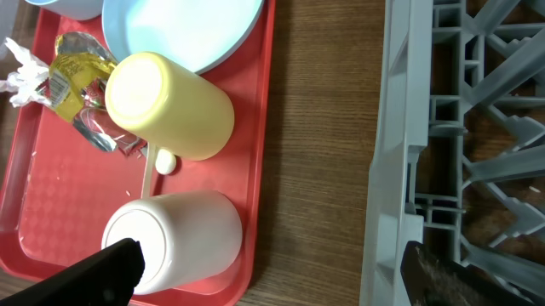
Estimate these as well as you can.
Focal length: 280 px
Prompt: How much more must the gripper move forward for its fingers to be level with the yellow cup? Tell me briefly.
Response: 10.3 centimeters from the fingertips.

Prompt: Looking at this frame, how far are the fingertips from the light blue plate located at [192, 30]? Tell me briefly.
Response: Estimated at 25.6 centimeters.

Prompt: Is moving up or moving down in the wrist cam view what aims the gripper at the yellow wrapper? Tell me briefly.
Response: Should be up.

Prompt: What's the depth of the yellow wrapper in this frame? Tell me briefly.
Response: Around 24.9 centimeters.

